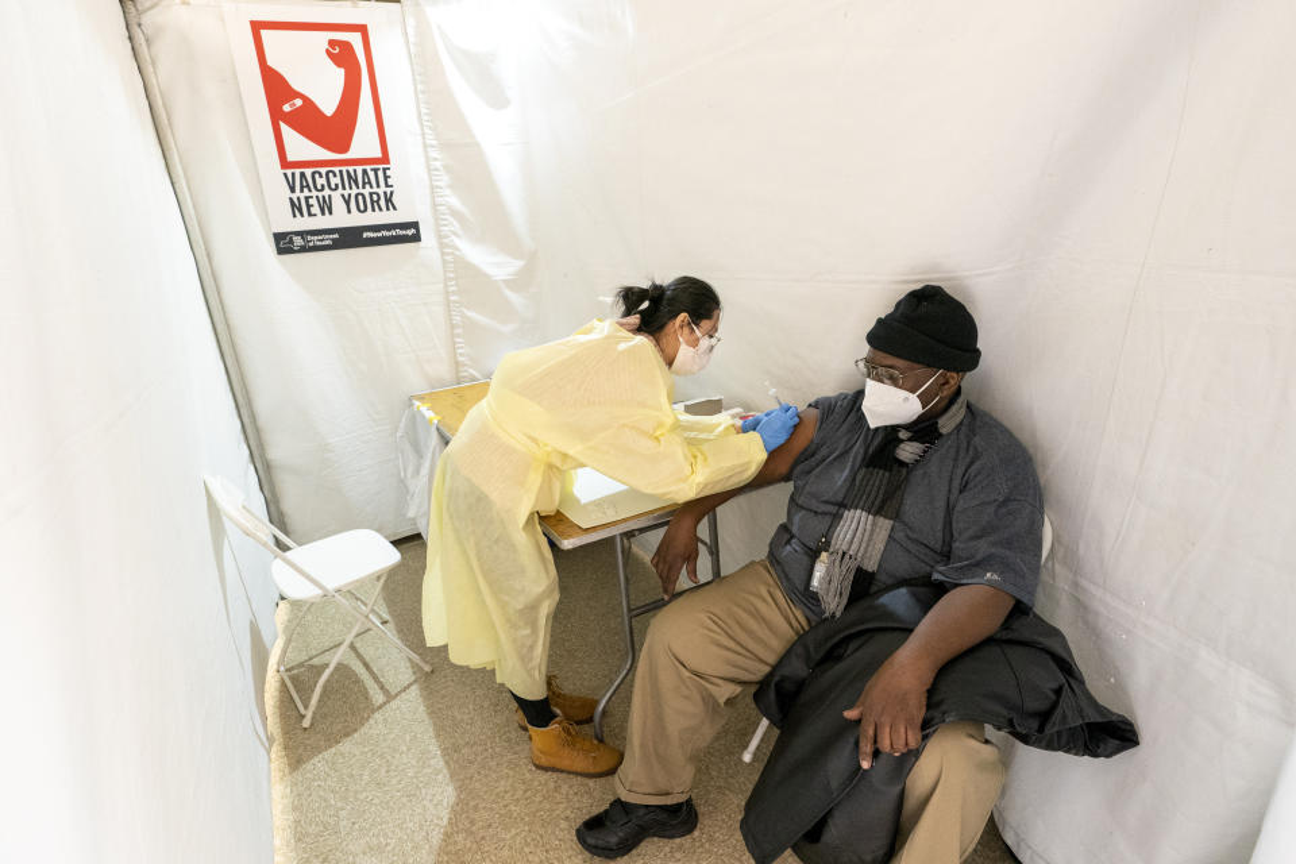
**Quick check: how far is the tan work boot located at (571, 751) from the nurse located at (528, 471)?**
0.73 meters

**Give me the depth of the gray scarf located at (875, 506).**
1.60 meters

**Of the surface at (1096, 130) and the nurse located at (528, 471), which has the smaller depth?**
the surface at (1096, 130)

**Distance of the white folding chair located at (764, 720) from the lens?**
1.71 meters

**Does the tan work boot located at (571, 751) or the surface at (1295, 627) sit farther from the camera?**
the tan work boot located at (571, 751)

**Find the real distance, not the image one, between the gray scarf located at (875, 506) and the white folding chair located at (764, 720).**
0.53 meters

